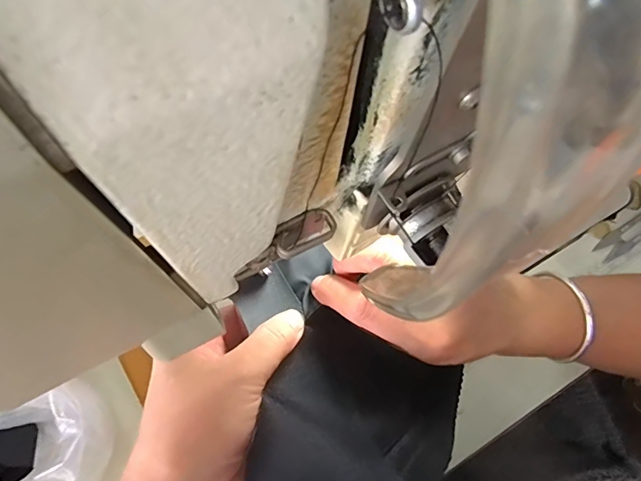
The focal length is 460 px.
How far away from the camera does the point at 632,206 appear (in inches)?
19.62

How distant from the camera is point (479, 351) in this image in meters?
0.272

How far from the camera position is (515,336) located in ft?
0.911

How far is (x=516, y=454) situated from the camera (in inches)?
19.27

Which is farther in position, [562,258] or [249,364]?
[562,258]

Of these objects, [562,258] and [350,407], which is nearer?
[350,407]

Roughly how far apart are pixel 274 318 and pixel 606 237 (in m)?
0.408

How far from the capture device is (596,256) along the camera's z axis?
0.472 m

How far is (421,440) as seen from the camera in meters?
0.245

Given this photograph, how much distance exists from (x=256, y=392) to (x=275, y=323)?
39 mm

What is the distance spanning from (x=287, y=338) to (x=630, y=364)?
0.825 feet

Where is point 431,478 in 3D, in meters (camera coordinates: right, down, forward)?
(0.057, 0.124, 0.230)

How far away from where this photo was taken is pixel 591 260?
18.54 inches

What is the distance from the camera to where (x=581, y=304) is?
0.294 m

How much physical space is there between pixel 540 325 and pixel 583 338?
0.039m

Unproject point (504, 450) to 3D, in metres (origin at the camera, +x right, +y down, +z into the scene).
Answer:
(0.203, 0.232, 0.488)

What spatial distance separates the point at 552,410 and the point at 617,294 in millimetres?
295

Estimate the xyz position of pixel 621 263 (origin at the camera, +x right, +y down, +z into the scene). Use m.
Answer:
(0.315, 0.024, 0.469)

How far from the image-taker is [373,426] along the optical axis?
0.230 m

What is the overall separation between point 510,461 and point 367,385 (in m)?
0.333
